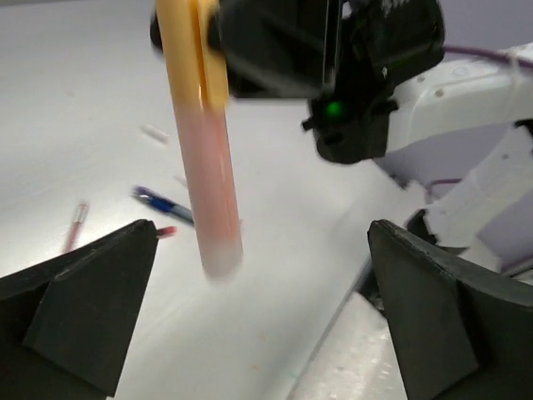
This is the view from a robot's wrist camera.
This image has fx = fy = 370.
> left shift needed to align gripper with the blue pen @ (151, 199)?
(A) No
(B) Yes
(B)
> left shift needed to align gripper with the orange-capped pen @ (187, 2)?
(A) No
(B) Yes
(B)
> How far does the camera sit from the blue pen @ (151, 199)?
(A) 50.1 cm
(B) 96.3 cm
(A)
> How far is the orange-capped pen @ (187, 2) from me, looking through this camera?
(A) 7.9 cm
(B) 4.9 cm
(C) 12.7 cm
(C)
